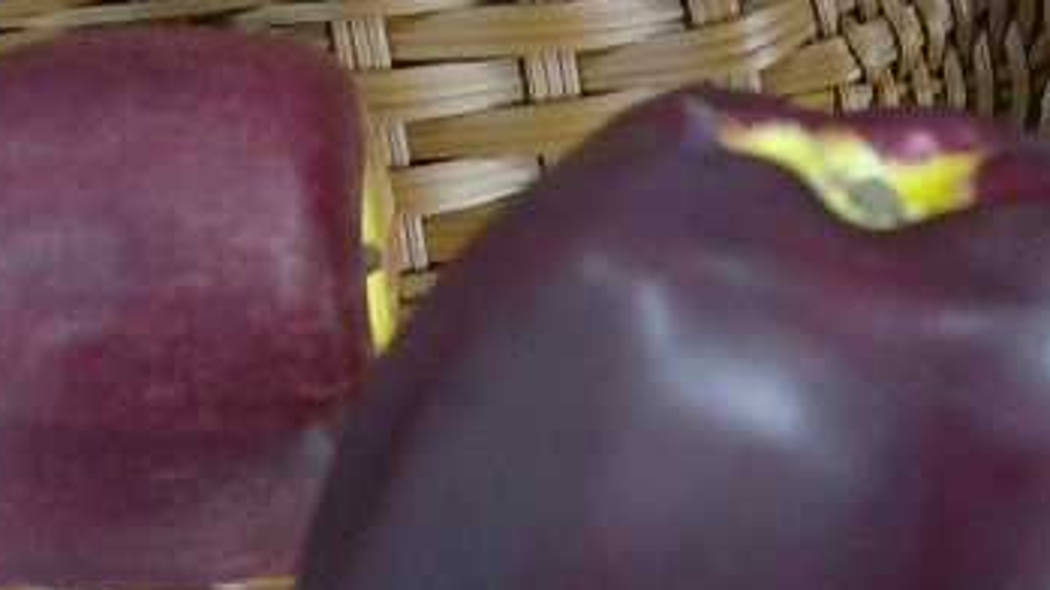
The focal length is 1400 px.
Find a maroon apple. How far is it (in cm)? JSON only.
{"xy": [100, 245], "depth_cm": 16.6}
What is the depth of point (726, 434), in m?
0.119
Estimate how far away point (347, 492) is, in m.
0.131
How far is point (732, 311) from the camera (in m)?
0.124
